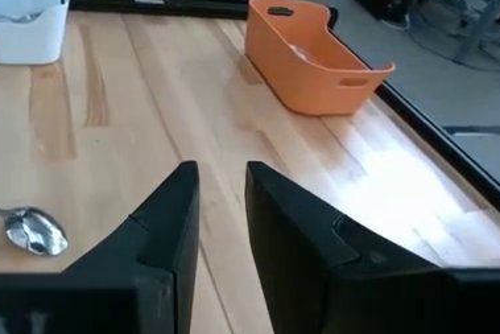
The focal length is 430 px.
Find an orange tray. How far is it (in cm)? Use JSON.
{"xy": [322, 82], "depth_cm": 51.6}
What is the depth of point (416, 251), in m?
0.405
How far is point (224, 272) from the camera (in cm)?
34.6
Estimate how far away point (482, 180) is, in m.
0.498
